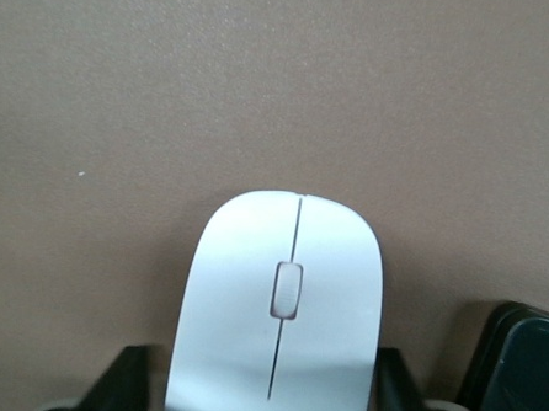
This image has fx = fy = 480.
Find the left/right offset of the mouse at (280, 341) relative to the tips of the gripper. Give it in cm.
Right: 0.7cm
vertical distance from gripper axis to the mouse at (280, 341) (gripper frame) (cm)?
Up: 2.0cm
